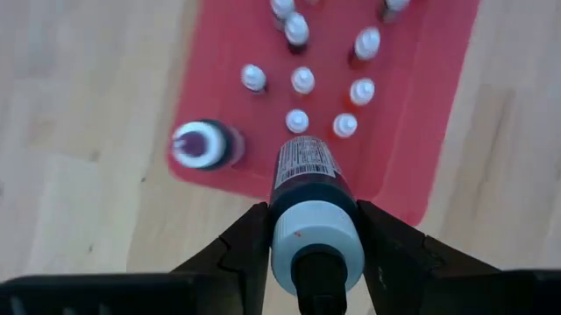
The z-distance from the camera to the similar grey-capped bottle at (202, 144) is 7.4 inches.
Seen from the camera, of the point at (46, 217) and the dark food coloring bottle at (307, 171) the further one is the point at (46, 217).
The point at (1, 173) sits 10.6 inches from the camera.
The point at (289, 147) appears at a camera distance of 5.6 inches.
Of the point at (255, 67) and the point at (536, 25), the lower depth value goes to the point at (255, 67).
By my estimate, the point at (98, 96) is 10.4 inches from the camera.
